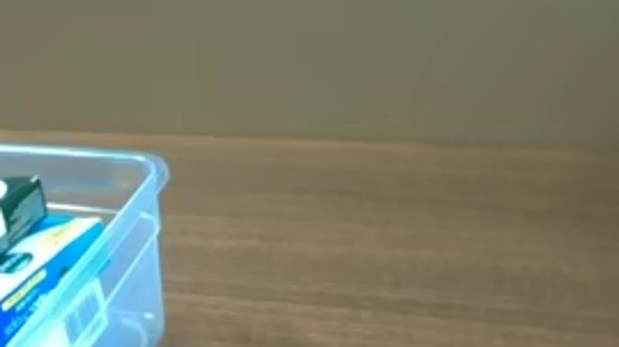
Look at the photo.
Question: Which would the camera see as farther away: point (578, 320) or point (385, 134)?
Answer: When point (578, 320) and point (385, 134) are compared by camera distance, the farther is point (385, 134).

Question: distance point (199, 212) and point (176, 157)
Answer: The Euclidean distance from point (199, 212) to point (176, 157) measures 0.107 m.

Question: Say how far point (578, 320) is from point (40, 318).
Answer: The segment joining point (578, 320) and point (40, 318) has a length of 0.287 m.

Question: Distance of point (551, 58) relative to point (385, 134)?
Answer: The segment joining point (385, 134) and point (551, 58) has a length of 0.148 m.

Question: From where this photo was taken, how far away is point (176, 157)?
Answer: Along the camera's viewing axis, point (176, 157) is 0.630 m out.

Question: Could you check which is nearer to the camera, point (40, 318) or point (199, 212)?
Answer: Checking point (40, 318) against point (199, 212), the one with less depth is point (40, 318).

